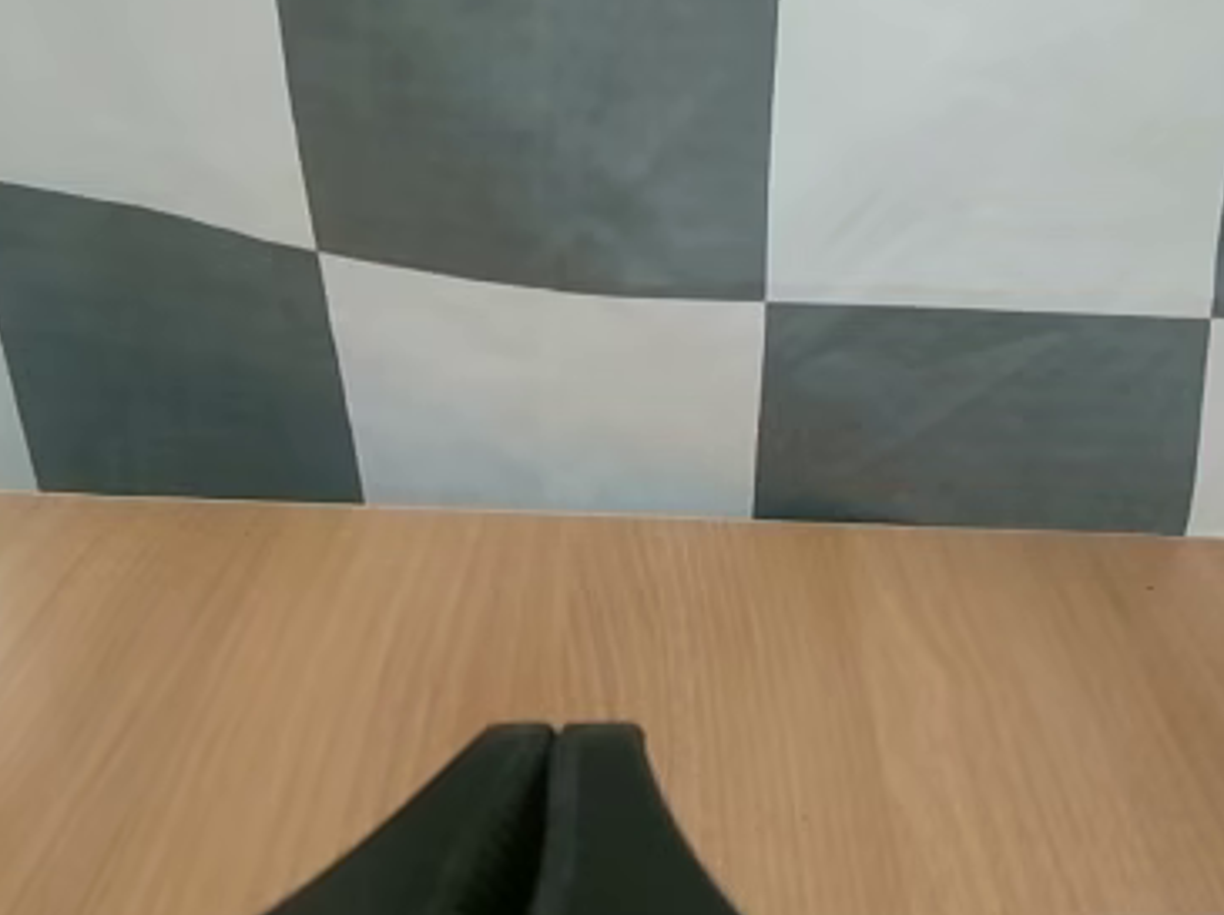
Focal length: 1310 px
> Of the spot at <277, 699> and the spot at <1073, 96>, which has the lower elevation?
spot at <277, 699>
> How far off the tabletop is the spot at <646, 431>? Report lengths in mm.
27
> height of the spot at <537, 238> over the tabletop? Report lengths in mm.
91
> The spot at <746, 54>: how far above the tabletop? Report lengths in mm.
150
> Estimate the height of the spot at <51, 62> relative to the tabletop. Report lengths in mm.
137
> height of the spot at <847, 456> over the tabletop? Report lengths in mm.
22
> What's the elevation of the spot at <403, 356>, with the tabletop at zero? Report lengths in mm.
47
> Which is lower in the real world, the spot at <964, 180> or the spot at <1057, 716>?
spot at <1057, 716>
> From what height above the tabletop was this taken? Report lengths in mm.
233
